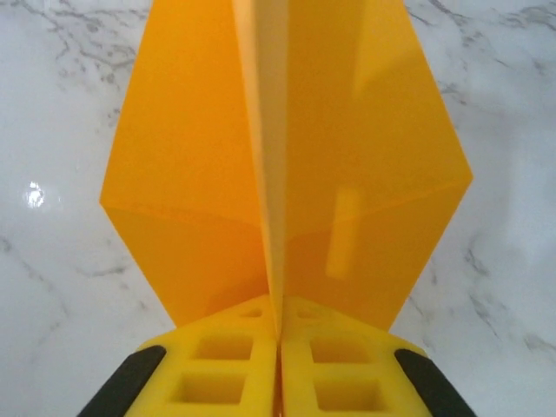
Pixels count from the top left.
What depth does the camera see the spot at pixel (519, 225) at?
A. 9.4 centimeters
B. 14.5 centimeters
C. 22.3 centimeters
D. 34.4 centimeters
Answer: B
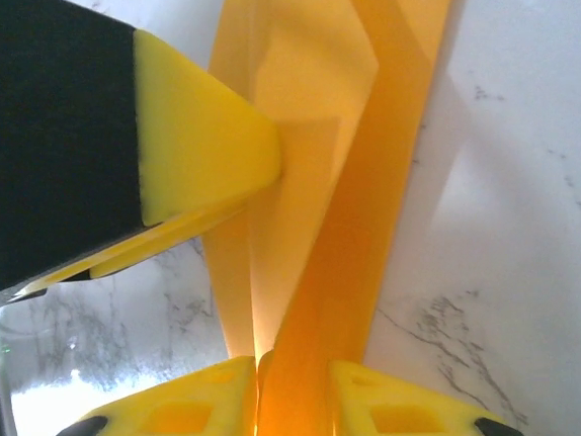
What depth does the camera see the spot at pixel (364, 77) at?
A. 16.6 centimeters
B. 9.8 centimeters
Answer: B
